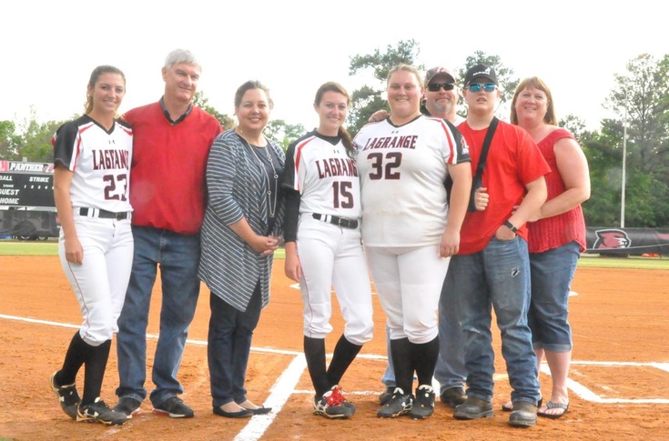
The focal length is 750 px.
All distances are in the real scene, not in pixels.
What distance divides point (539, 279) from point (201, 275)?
2.02 m

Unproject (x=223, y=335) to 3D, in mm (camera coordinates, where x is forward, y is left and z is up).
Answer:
(4410, 650, -677)

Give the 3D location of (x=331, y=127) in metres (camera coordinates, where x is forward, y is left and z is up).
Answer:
(4.39, 0.02, 0.54)

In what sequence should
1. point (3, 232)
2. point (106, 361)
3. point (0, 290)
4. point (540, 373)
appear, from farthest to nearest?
point (3, 232) → point (0, 290) → point (540, 373) → point (106, 361)

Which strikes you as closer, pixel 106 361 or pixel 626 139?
pixel 106 361

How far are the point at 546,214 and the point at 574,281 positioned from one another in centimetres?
1202

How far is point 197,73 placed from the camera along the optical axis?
14.7ft

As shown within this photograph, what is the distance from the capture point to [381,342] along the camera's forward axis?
739 centimetres

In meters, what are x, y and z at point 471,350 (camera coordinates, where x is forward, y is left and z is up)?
(4.51, -0.82, -0.78)

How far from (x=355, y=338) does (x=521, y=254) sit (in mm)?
1073

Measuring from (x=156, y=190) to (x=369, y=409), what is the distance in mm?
1841

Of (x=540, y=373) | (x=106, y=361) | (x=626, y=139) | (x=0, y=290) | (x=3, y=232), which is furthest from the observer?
(x=626, y=139)

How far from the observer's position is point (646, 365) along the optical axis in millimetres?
6266

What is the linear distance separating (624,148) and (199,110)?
144 feet

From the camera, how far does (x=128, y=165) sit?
4.36 metres

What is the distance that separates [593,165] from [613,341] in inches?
1920

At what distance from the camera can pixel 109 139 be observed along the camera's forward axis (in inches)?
167

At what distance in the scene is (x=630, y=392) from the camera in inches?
202

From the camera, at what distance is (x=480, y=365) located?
4.49 m

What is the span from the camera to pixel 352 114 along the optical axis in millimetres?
47562

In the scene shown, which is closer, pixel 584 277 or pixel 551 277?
pixel 551 277

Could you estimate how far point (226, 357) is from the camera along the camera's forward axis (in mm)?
4418

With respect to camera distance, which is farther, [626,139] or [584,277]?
[626,139]
